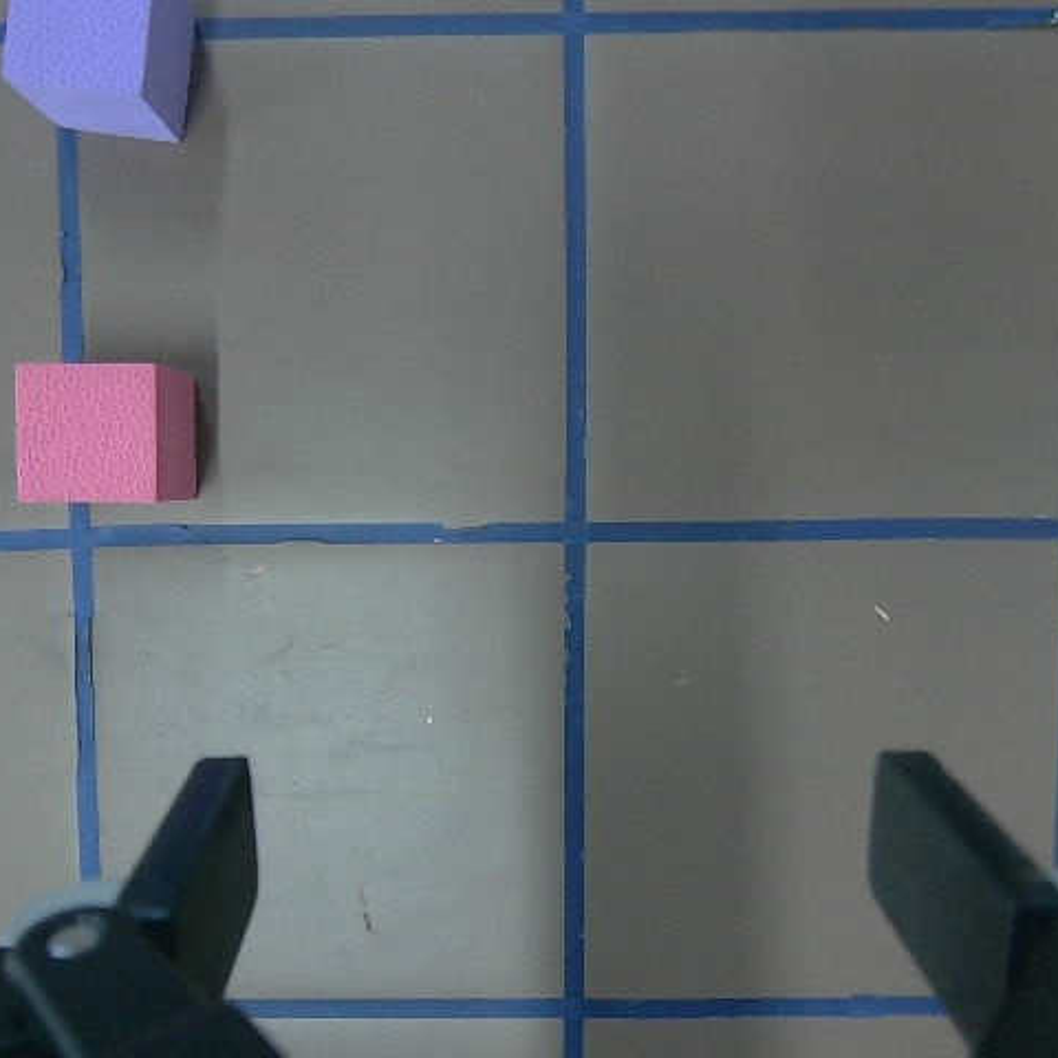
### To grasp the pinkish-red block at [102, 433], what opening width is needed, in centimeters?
7.8 centimeters

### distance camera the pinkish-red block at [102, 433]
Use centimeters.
43.9 centimeters

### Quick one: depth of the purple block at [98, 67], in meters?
0.423 meters

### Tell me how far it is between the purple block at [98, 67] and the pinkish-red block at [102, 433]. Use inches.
5.9 inches

